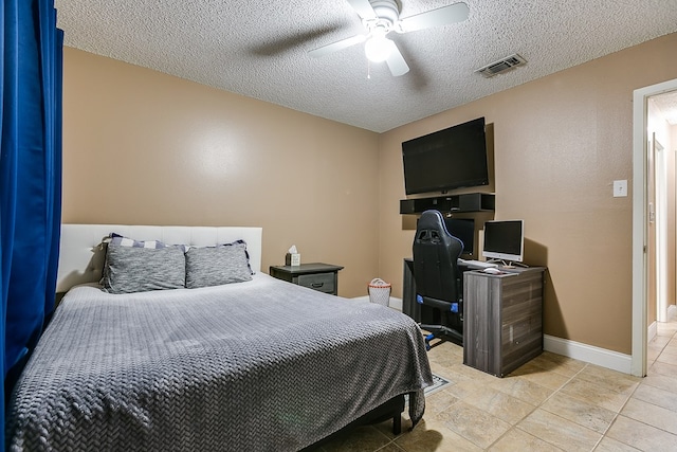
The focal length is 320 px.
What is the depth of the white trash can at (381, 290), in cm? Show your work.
Endpoints: (379, 277), (379, 304)
Actual size ~ 35.6 cm
Apparent size = 304 - 277 = 27 px
Depth = focal length * actual size / apparent size = 320 * 35.6 / 27 = 421.9 cm
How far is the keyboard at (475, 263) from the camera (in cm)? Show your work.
Endpoints: (457, 262), (498, 266)
Actual size ~ 37.8 cm
Apparent size = sqrt((498 - 457)**2 + (266 - 262)**2) = 41 px
Depth = focal length * actual size / apparent size = 320 * 37.8 / 41 = 295.0 cm
